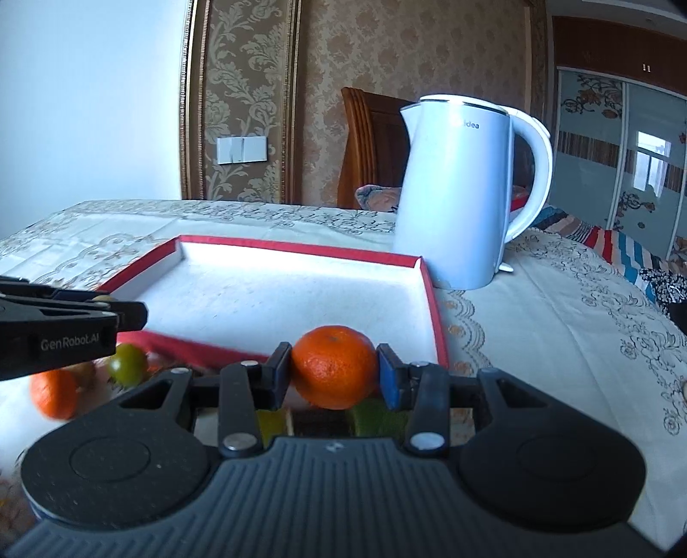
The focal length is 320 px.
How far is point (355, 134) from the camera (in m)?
1.152
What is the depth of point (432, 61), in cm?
135.1
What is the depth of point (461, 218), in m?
0.350
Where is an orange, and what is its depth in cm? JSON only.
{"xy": [335, 365], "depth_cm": 11.9}
